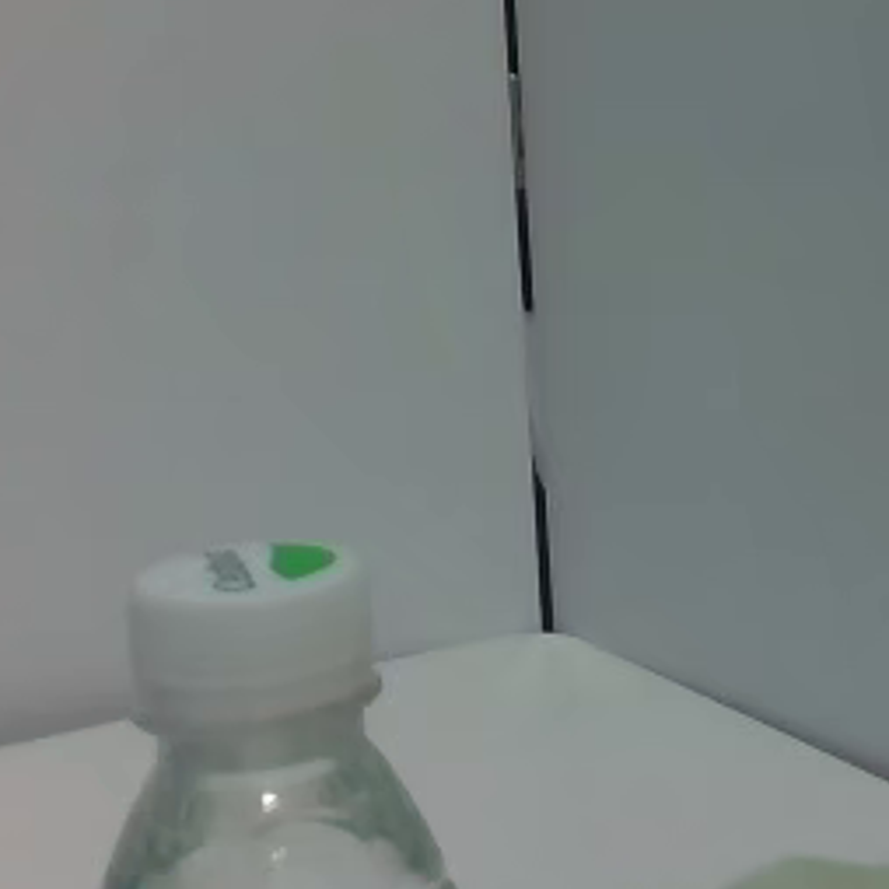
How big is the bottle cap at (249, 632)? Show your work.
Physical size ≈ 3.1 cm
Opposite edges: (134, 650), (369, 614)
Size in the image = √((369 − 134)² + (650 − 614)²) = 238 px
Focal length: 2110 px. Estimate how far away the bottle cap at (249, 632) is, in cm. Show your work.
Depth = focal length × physical size / size in the image = 2110 × 3.1 / 238 = 27.5 cm
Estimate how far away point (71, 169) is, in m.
0.765
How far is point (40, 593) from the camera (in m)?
0.777
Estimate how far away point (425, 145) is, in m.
0.832
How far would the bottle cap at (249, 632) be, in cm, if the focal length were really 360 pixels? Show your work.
Depth = focal length × physical size / size in the image = 360 × 3.1 / 238 = 4.7 cm
